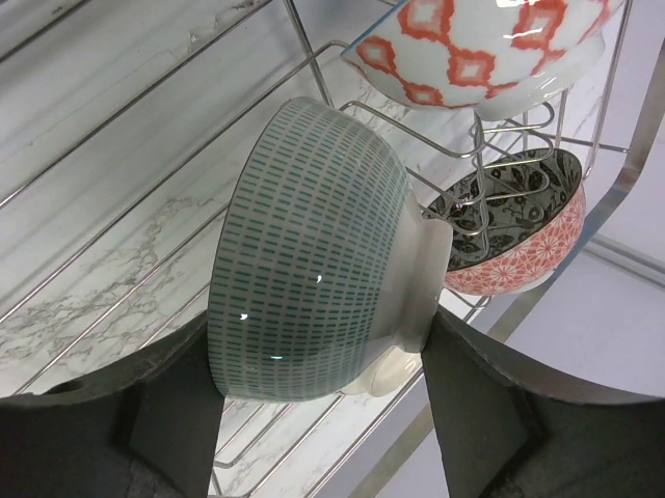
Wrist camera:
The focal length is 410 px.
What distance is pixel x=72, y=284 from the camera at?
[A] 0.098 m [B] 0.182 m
B
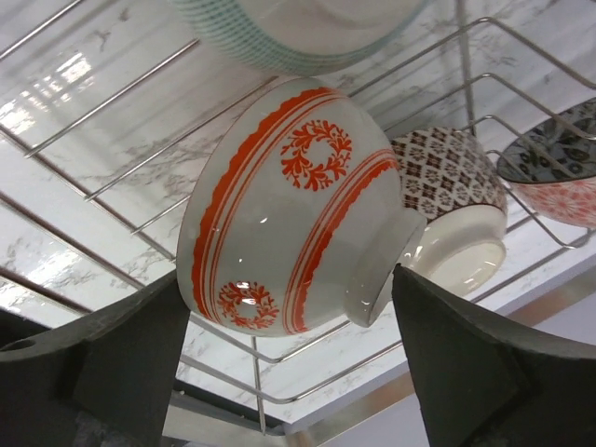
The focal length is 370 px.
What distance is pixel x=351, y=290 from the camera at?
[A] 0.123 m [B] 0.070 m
A
